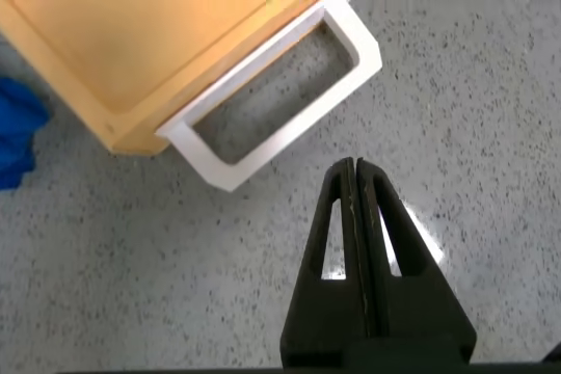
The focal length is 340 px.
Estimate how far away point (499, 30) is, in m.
0.281
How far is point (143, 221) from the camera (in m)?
0.249
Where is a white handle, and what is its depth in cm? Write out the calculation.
Position in the image: (224, 176)
Edges: (190, 163), (361, 23)
Size in the image = √((361 − 190)² + (163 − 23)²) = 221 px
Physical size ≈ 14.4 cm
Distance = focal length × physical size ÷ size in the image = 340 × 14.4 ÷ 221 = 22.2 cm
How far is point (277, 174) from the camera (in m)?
0.261
